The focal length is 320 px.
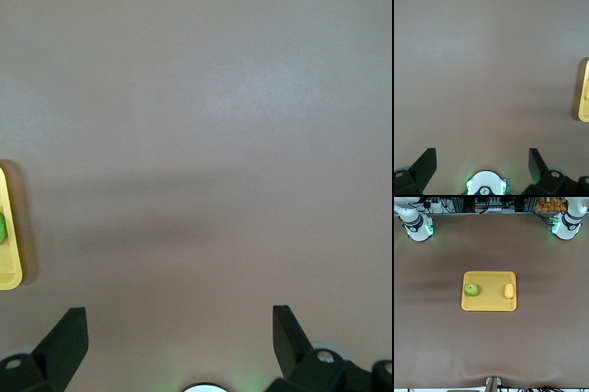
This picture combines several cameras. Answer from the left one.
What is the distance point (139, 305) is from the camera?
0.665 meters

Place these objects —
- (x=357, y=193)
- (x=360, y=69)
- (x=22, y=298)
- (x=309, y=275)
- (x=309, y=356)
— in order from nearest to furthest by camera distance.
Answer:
(x=309, y=356) → (x=360, y=69) → (x=357, y=193) → (x=309, y=275) → (x=22, y=298)

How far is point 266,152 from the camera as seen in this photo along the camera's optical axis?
58.4cm

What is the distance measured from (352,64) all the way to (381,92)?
74 millimetres

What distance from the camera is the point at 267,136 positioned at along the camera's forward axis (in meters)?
0.579

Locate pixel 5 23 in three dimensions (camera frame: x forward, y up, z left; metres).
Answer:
(0.565, 0.308, 0.340)

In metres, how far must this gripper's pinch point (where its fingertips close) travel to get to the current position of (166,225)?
0.464

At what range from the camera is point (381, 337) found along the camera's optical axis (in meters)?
0.648

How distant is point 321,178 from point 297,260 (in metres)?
0.168

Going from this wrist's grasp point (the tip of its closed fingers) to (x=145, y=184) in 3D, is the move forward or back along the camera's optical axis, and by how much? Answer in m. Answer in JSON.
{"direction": "forward", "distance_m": 0.447}

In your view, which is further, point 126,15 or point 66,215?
point 66,215

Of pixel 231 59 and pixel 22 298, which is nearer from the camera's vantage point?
pixel 231 59

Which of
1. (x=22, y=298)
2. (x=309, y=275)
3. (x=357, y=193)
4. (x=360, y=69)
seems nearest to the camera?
(x=360, y=69)

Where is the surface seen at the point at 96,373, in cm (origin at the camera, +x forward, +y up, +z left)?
(70.7, -40.0, 22.3)

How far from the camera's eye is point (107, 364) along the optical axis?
70.0 cm

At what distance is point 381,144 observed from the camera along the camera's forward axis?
0.569 meters

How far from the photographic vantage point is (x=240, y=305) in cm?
65.2

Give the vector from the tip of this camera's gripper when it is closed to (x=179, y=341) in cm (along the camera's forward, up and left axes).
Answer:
(51.5, -25.4, 2.8)

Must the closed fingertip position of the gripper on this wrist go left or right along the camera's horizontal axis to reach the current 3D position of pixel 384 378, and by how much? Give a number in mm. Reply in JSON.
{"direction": "right", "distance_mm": 63}

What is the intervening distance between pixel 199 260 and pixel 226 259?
5.4 centimetres

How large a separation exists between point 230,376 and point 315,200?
42.9cm

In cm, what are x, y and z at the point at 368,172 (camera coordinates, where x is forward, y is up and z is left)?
(58.1, 4.3, -32.2)

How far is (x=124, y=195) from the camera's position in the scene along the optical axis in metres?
0.618

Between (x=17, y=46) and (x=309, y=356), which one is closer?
(x=309, y=356)

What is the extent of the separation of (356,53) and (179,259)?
1.633ft

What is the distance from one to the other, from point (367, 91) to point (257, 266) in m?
0.381

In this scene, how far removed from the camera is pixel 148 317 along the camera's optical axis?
2.197 feet
